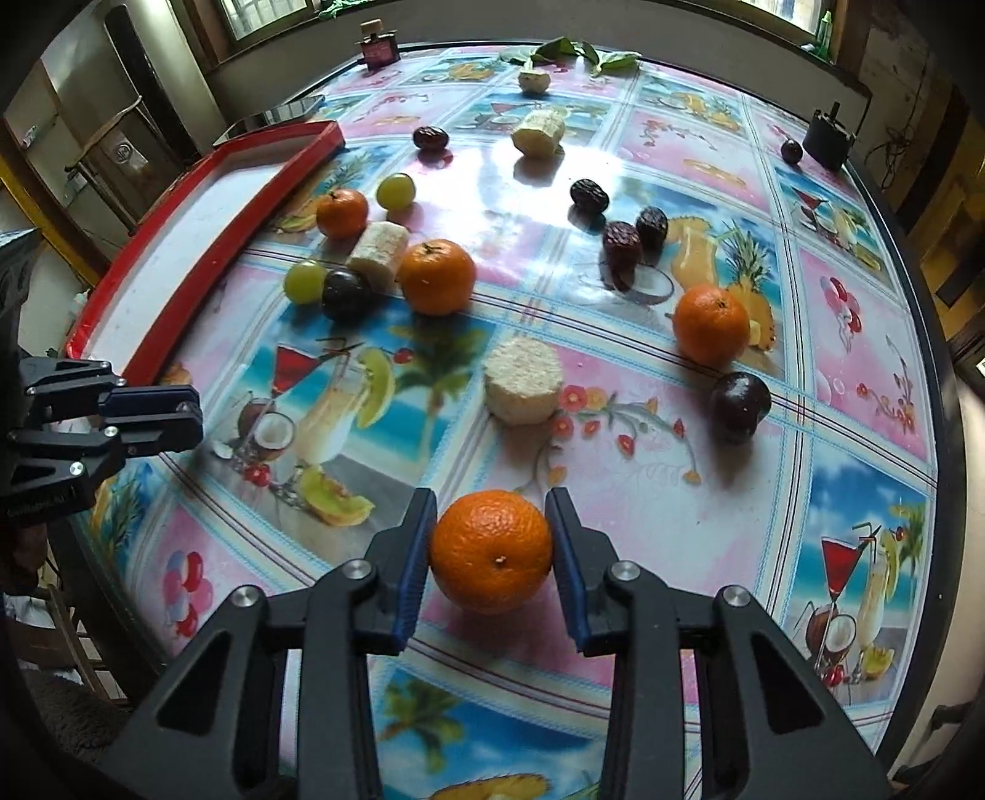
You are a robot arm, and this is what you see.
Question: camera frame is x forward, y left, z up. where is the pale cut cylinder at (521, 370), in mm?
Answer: 137, -12, 13

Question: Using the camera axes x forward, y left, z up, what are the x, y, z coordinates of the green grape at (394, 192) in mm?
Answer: 198, 56, 129

